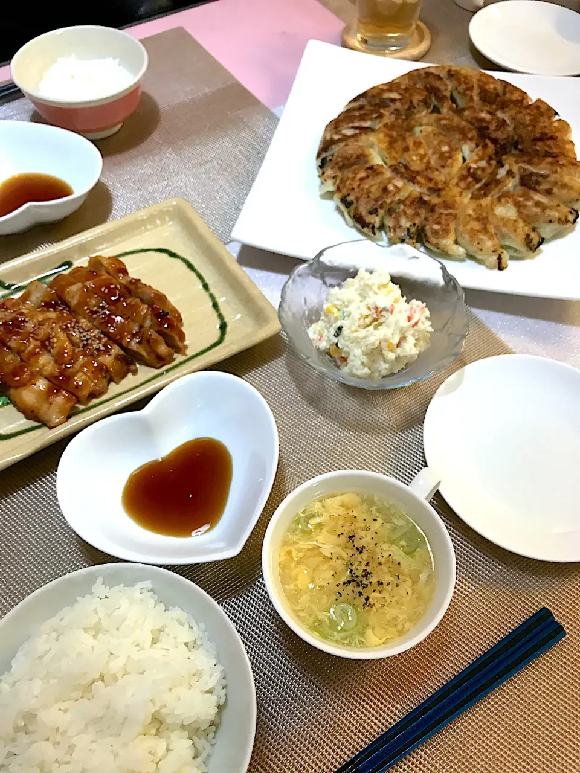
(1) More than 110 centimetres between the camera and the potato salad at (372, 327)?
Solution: no
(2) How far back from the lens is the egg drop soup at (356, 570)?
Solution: 48.7 centimetres
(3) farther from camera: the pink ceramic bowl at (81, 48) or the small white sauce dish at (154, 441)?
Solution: the pink ceramic bowl
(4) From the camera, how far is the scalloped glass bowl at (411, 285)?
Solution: 60.2 centimetres
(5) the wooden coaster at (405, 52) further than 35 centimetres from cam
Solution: yes
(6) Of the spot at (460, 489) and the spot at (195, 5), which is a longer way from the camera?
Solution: the spot at (195, 5)
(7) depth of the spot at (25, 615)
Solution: 46.3 centimetres
